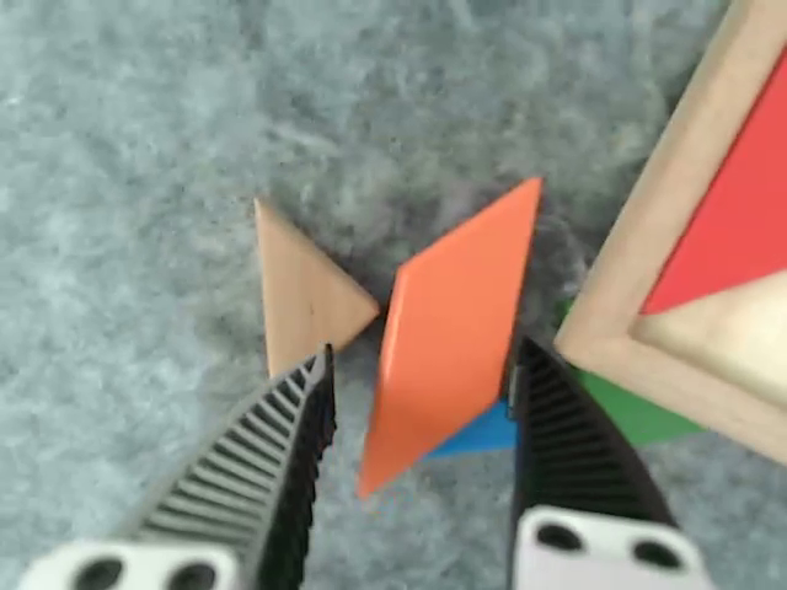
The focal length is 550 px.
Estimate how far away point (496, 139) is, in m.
0.122
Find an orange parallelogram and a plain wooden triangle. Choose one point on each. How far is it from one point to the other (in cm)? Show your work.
Orange parallelogram: pixel (449, 333), depth: about 11.4 cm
Plain wooden triangle: pixel (301, 296), depth: about 12.0 cm
Gap across the image: about 3.2 cm
Depth gap = 12.0 - 11.4 = 0.6 cm
Straight-line distance = sqrt(gap across the image^2 + depth gap^2) = sqrt(3.2^2 + 0.6^2) = 3.3 cm
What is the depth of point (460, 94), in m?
0.120
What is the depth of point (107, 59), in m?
0.117
